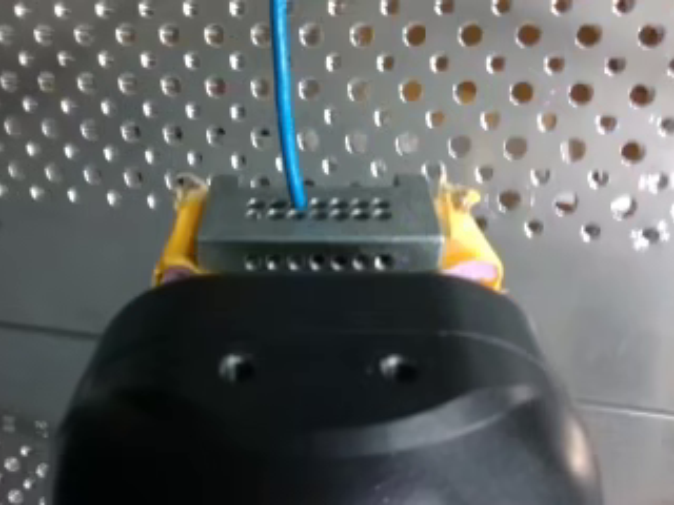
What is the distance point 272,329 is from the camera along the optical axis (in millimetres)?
83

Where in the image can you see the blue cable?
(285, 95)

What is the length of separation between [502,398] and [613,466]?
0.721ft

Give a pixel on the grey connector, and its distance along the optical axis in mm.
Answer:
(316,251), 117 mm

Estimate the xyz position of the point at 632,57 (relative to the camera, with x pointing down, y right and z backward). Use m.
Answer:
(-0.067, 0.102, -0.227)

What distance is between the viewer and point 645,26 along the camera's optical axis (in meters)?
0.224

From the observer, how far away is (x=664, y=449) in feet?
0.839

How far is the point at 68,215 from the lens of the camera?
0.288 m

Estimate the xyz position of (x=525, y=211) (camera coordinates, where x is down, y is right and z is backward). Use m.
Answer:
(-0.016, 0.071, -0.246)

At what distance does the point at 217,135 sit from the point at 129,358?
0.656 feet

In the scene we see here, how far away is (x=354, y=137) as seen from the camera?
25.3 centimetres

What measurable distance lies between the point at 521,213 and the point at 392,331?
17.7 cm

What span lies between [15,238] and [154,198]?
0.077 meters

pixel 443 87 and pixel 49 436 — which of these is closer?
pixel 443 87

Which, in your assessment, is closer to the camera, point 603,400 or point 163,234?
point 603,400

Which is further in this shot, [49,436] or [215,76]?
[49,436]

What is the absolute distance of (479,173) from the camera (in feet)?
0.812

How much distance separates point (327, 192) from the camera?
13.2cm

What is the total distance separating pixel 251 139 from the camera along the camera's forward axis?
261 millimetres
